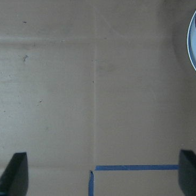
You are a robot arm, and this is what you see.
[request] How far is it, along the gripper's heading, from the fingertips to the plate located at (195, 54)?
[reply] 276 millimeters
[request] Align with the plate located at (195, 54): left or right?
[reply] Right
